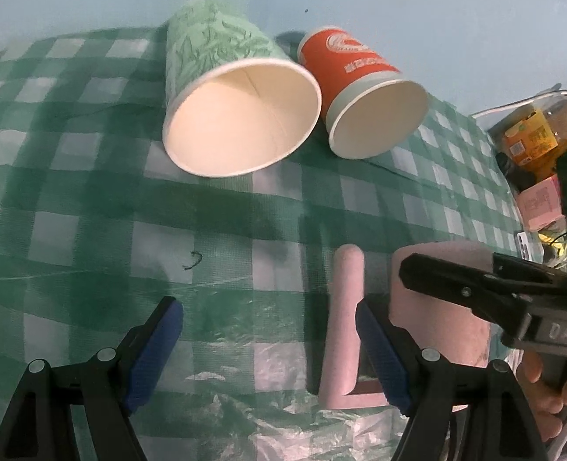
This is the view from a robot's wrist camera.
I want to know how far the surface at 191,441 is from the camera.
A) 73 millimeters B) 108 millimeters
B
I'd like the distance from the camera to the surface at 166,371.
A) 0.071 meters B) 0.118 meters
B
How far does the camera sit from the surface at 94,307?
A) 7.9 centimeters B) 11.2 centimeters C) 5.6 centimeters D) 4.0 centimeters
B
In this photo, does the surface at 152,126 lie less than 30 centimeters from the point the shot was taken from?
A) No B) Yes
B
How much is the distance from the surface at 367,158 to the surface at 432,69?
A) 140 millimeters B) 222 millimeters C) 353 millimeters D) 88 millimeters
B
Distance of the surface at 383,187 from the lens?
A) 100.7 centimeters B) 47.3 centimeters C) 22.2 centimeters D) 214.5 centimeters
C
